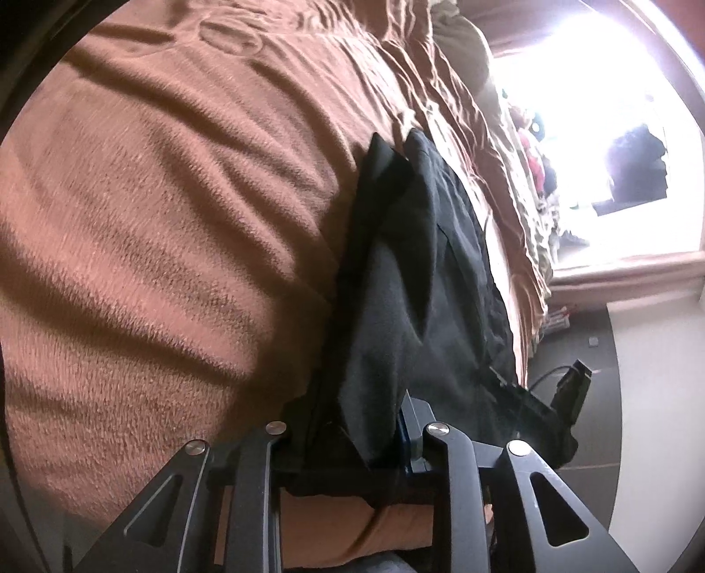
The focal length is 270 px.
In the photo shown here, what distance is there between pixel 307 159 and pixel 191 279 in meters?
0.108

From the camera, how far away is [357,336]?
0.107 meters

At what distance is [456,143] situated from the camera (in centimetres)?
56.6

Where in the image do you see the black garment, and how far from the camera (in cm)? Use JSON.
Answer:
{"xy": [419, 264], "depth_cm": 13.6}

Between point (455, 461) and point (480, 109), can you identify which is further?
point (480, 109)

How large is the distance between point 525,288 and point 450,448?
3.448 ft

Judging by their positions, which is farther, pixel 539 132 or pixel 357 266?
pixel 539 132

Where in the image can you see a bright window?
(594, 110)

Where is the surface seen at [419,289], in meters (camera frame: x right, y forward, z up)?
(0.032, 0.132, 0.007)

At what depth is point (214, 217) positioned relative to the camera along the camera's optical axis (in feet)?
0.309

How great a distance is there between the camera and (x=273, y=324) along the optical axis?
0.119 metres

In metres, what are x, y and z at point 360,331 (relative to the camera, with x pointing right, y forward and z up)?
(0.003, 0.108, -0.011)

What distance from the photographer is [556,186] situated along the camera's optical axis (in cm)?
134.3

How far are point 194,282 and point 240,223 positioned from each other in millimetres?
32

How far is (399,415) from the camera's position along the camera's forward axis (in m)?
0.095

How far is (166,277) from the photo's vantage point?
7.9 centimetres

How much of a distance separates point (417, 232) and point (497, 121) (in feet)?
3.600

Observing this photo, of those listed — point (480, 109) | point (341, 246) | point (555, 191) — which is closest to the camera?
point (341, 246)

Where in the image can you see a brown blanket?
[154, 220]

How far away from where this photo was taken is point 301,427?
0.088 m
